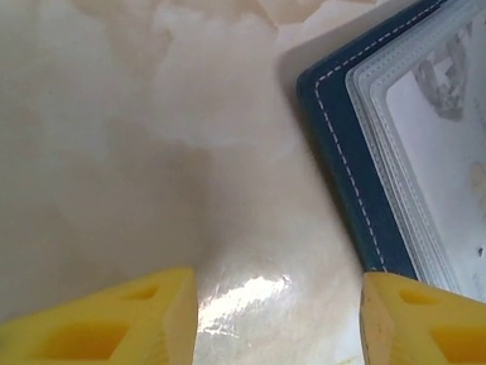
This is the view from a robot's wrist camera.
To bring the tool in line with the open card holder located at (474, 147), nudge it right.
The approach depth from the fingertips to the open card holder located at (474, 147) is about 0.054 m.
